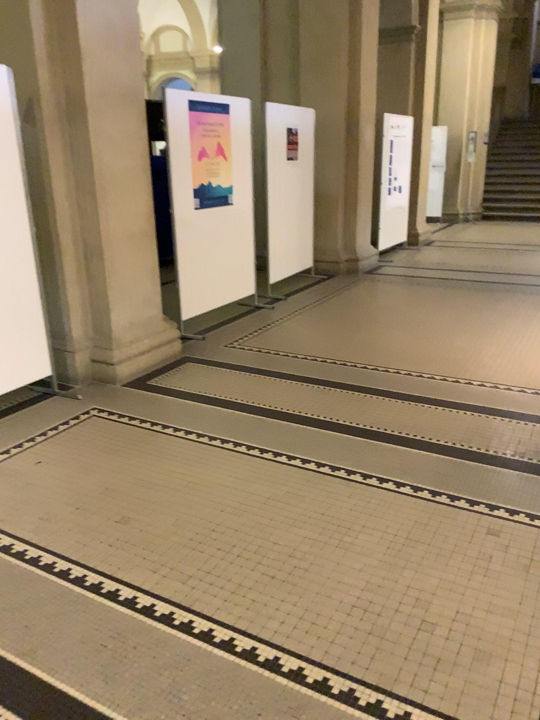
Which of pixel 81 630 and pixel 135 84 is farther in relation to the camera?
pixel 135 84

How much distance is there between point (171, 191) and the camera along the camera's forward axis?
483 cm

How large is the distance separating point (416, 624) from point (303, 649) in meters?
0.38

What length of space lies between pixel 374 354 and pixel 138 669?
3.10 meters

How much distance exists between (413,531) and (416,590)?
13.7 inches

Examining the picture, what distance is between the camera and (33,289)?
363cm

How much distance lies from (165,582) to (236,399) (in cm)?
173

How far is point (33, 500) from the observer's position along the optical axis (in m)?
2.67

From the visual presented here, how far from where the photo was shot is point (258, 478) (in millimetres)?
2842

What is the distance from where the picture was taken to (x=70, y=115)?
11.9 ft

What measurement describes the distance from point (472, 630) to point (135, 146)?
3456 millimetres

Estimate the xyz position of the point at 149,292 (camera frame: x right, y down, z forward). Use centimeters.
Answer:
(-86, -43, 432)

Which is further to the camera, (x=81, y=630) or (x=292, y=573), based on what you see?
(x=292, y=573)

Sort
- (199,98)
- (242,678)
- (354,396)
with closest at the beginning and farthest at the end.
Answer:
1. (242,678)
2. (354,396)
3. (199,98)

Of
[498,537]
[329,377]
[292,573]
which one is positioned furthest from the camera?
[329,377]

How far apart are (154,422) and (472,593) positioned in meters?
2.01

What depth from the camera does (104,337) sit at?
408 cm

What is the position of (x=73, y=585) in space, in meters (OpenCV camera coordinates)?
(-0.70, 0.83, 2.14)

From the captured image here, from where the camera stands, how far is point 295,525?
2.45 meters

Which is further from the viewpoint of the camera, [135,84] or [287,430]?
[135,84]

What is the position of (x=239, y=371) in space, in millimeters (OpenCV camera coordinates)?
(-213, 137, 4277)

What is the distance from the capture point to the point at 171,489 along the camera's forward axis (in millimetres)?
2750

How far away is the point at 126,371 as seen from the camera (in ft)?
13.6
